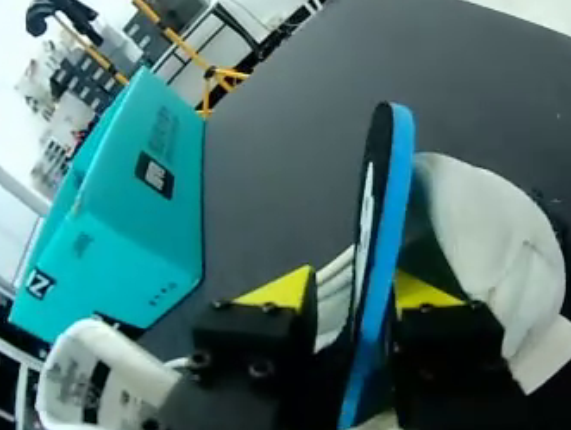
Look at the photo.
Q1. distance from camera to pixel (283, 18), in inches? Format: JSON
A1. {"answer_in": 109.3}

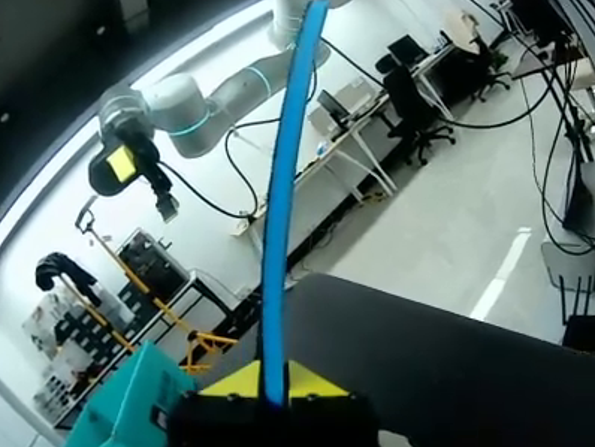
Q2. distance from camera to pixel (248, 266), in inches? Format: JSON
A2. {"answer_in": 126.5}

